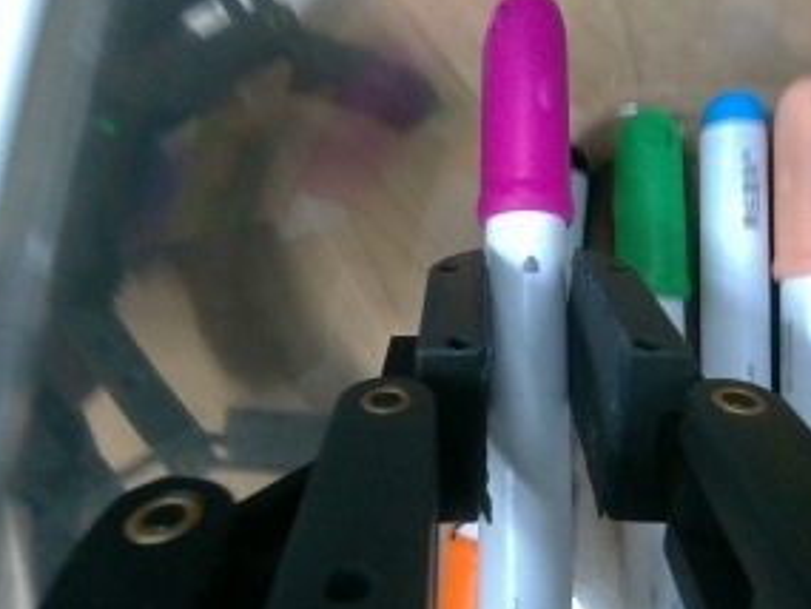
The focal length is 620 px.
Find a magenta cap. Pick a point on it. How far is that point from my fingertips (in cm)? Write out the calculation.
Where the fingertips would meet: at (514, 314), depth ≈ 11.2 cm
Magenta cap: at (522, 129), depth ≈ 11.6 cm
Forward = object depth − fingertip depth = 11.6 − 11.2 = 0.4 cm
Right of the fingertips ≈ 0.2 cm
Down from the fingertips ≈ -3.4 cm
Straight-line distance = √(forward² + right² + down²) = √(0.4² + 0.2² + (-3.4)²) = 3.4 cm
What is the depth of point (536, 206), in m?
0.110
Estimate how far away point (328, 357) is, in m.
0.194
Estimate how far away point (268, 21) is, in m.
0.222
